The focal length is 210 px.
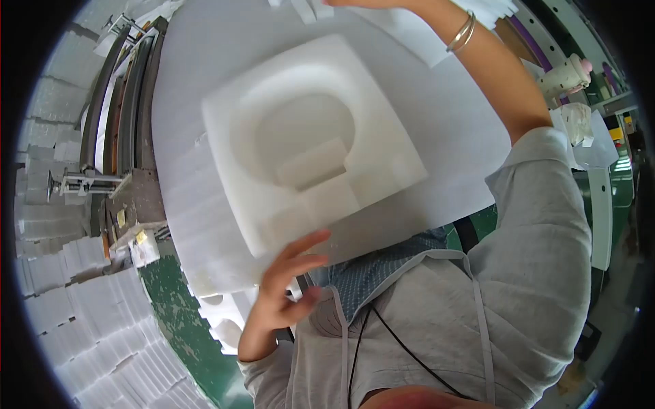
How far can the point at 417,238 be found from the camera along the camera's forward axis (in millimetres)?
459

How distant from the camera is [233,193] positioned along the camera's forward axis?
0.257 meters

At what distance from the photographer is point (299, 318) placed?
0.678 ft

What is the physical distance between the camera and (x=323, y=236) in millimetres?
221

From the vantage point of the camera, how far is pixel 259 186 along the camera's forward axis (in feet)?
0.835

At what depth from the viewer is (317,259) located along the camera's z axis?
7.70 inches

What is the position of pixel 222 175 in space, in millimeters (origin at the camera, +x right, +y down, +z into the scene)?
(-152, -49, 258)

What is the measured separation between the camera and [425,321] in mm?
156

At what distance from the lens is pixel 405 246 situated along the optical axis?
0.430 m

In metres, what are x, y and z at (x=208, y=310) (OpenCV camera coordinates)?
(-0.586, 0.470, 0.777)

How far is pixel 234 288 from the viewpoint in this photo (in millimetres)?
377
